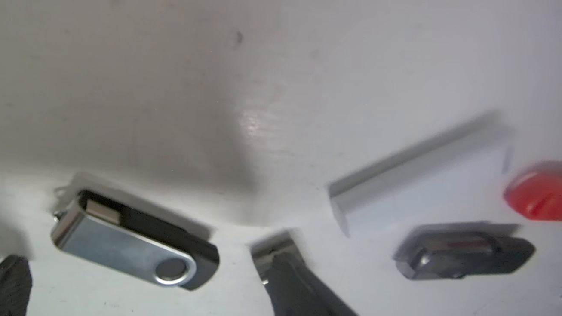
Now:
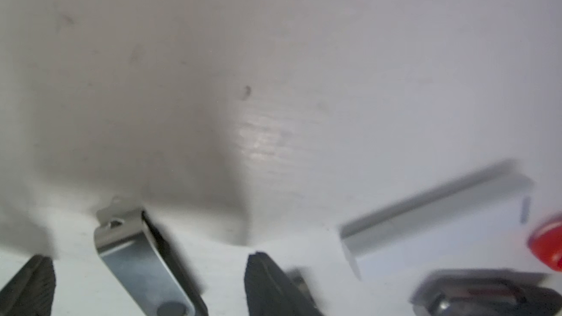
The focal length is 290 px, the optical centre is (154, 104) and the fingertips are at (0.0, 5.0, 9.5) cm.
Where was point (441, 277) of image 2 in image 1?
[423, 232]
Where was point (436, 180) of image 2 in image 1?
[425, 132]
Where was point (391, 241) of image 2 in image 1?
[380, 196]
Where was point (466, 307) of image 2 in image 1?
[446, 259]
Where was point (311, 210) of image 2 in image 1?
[302, 168]
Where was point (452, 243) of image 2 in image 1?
[436, 197]
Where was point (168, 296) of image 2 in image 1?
[159, 257]
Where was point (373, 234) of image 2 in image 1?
[363, 191]
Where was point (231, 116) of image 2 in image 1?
[222, 67]
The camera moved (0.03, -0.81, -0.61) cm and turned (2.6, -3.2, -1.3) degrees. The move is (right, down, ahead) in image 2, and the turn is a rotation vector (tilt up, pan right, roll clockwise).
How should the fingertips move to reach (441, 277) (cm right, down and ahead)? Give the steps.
Same point in image 1: (423, 232)
Lens distortion: small
Corrected for the turn = (423, 232) rotated by (-2.6, 3.2, 1.3) degrees = (458, 263)
Shift in x = 458 − 441 = 17 px
Pixels from centre = 458 − 154 = 304 px
Depth = (focal length × move right − pixels from centre × move ahead) / shift = (290 × 0.03 − 304 × (-0.61)) / 17 = (8.7 − (-185.44)) / 17 = 194.14 / 17 = 11.4 cm
Right of the camera ≈ 11.4 cm
Down from the camera ≈ 6.4 cm
Offset = (right, down, depth) − fingertips = (11.4, 6.4, 11.4) − (0.0, 5.0, 9.5) = (11.4, 1.4, 1.9) cm
Between the fingers? no
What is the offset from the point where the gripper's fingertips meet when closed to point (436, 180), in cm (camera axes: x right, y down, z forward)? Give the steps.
Same point in image 1: (425, 132)
Lens distortion: small, but non-square pixels can throw off triangulation
Depth by eye ≈ 9.3 cm
Right of the camera ≈ 9.1 cm
Down from the camera ≈ 2.3 cm
Offset = (right, down, depth) − fingertips = (9.1, 2.3, 9.3) − (0.0, 5.0, 9.5) = (9.1, -2.7, -0.2) cm
Between the fingers? no
